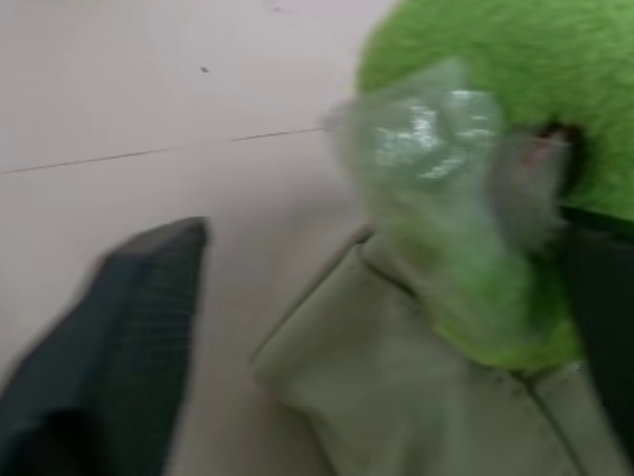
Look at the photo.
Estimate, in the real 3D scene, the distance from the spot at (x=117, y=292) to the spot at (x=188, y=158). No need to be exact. ~174 millimeters
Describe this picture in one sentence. Dark gripper fingers are seen over a pale surface, with a fuzzy green item, a crinkly see-through plastic piece and a grayish-beige item with stitched seams.
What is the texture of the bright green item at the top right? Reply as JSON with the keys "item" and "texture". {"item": "bright green item", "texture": "fuzzy"}
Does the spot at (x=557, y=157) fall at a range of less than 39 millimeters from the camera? nope
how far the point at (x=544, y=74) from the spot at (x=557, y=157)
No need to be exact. Somewhere around 15 millimeters.
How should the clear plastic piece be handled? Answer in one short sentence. Grip it gently, since it looks thin and could crumple or tear.
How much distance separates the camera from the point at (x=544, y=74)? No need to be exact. Approximately 86 millimeters.
